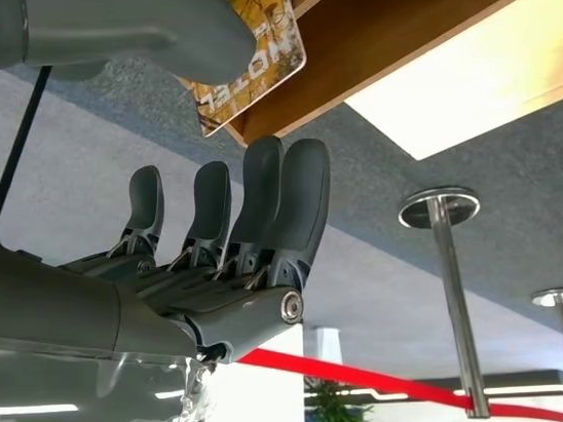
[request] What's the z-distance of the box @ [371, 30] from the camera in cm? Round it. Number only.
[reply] 15
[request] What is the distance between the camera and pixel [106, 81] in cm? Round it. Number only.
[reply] 126
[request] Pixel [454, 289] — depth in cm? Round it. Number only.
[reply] 176
